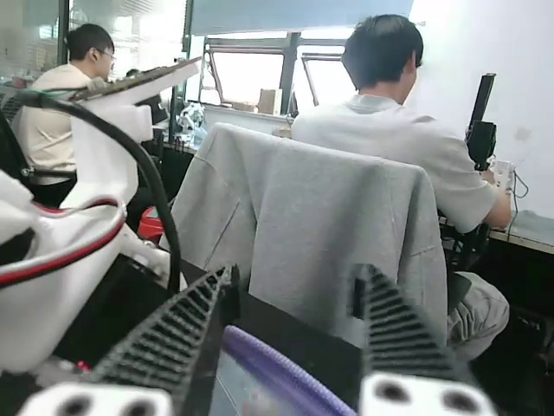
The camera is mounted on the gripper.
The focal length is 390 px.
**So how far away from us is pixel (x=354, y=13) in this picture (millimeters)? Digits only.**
2229

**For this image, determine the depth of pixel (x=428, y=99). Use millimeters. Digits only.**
1903

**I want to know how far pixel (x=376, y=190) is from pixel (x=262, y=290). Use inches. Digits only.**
11.7

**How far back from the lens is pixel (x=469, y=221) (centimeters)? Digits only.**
85.8

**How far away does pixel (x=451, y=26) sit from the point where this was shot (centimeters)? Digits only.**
182.4

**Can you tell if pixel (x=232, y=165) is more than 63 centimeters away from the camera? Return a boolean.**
True

